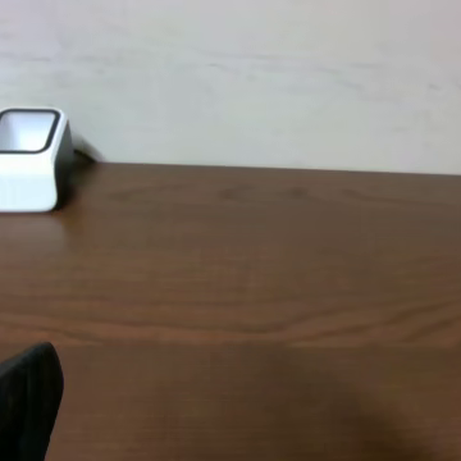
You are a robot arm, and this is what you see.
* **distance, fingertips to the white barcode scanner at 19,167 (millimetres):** 445
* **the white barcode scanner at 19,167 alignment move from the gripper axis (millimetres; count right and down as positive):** [-262, 52]
